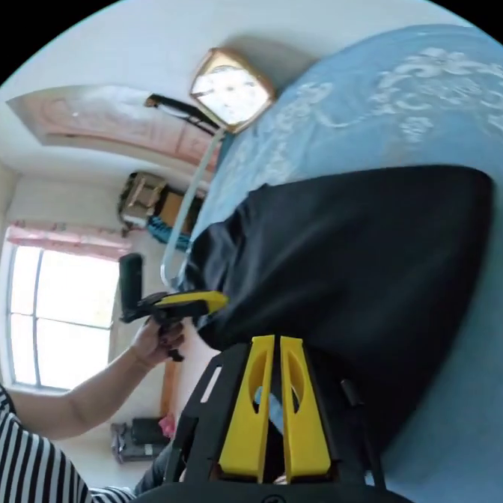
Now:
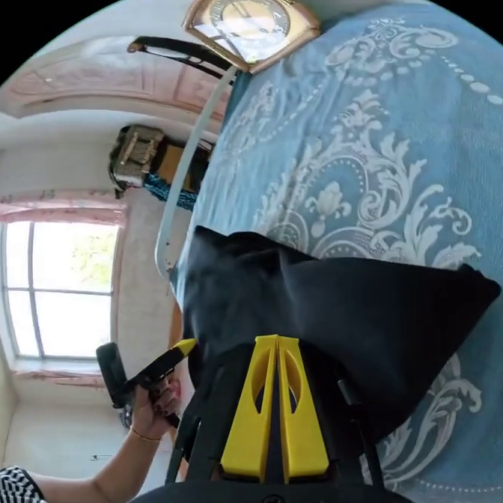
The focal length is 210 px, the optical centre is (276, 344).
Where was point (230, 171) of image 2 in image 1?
[220, 201]
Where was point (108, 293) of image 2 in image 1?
[108, 328]
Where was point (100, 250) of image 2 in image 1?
[103, 286]
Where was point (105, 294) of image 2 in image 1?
[105, 328]
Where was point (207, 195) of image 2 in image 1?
[204, 220]
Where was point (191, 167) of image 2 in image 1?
[189, 213]
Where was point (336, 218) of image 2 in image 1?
hidden
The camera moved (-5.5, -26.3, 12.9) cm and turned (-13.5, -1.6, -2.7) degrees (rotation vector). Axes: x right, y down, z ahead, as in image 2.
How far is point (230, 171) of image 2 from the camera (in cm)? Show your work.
Match in image 1: (220, 201)
Lens distortion: too large to triangulate
Depth ≈ 38.2 cm
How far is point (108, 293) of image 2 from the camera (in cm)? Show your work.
Match in image 1: (108, 328)
Lens distortion: too large to triangulate
Depth ≈ 251.0 cm
